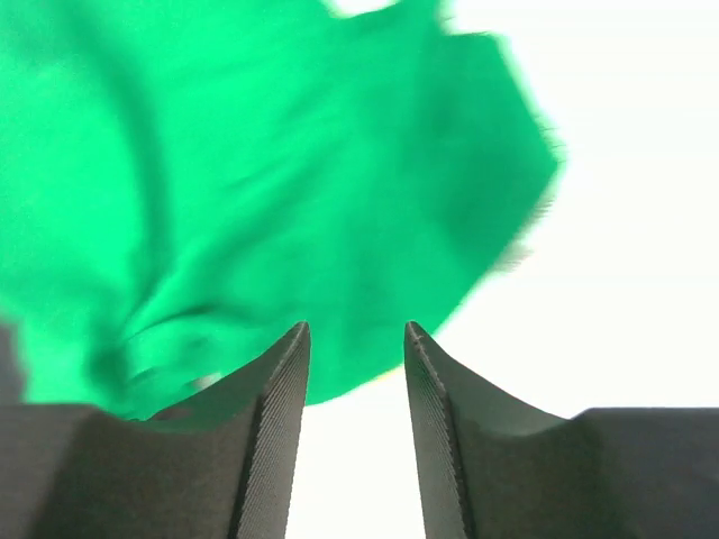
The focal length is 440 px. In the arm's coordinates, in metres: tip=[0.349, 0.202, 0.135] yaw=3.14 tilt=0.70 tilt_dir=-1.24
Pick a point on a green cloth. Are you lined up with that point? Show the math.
Green cloth: pixel (228, 171)
Going straight down, the gripper lands at: (412, 265)
Offset right in the image ~ -0.116 m
Offset up in the image ~ 0.055 m
Image right, in the arm's axes = (cos(yaw), sin(yaw)) = (cos(3.14), sin(3.14)) = (-1.000, 0.002)
Image up, in the arm's axes = (-sin(yaw), cos(yaw)) = (-0.002, -1.000)
Move = offset right * image right + offset up * image up = -0.116 * (-1.000, 0.002) + 0.055 * (-0.002, -1.000) = (0.116, -0.055) m
Target = tip + move = (0.349, 0.202) + (0.116, -0.055) = (0.465, 0.147) m
Distance to move = sqrt(0.116**2 + (-0.055)**2) = 0.128 m
Lined up (within 0.02 m)? 0.128 >= 0.02, so no
